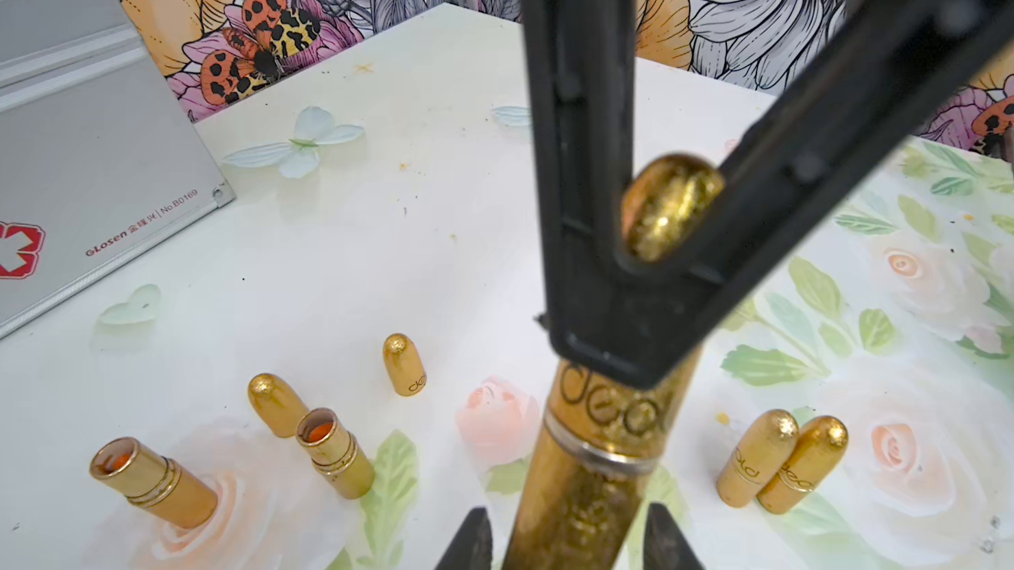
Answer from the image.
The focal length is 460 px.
### How far from the camera would you say the gold tube located at [144, 476] is, in cm?
19.7

### Kindly provide the distance between the gold lipstick located at [327, 442] and the gold tube located at [144, 476]. [cm]
7.8

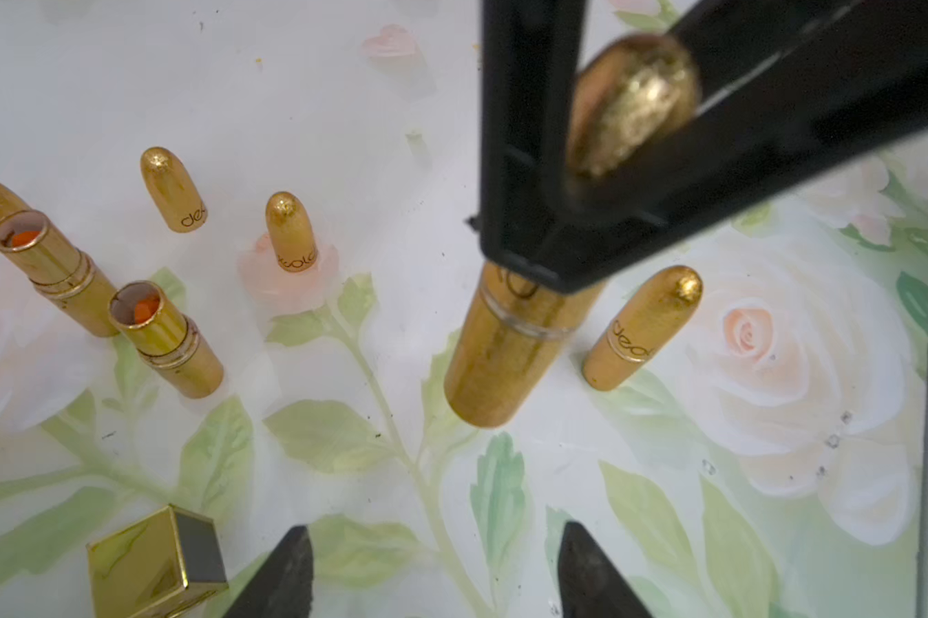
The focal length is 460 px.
### How far from the camera would you say the lipstick located at [167, 340] is, in cm?
15.7

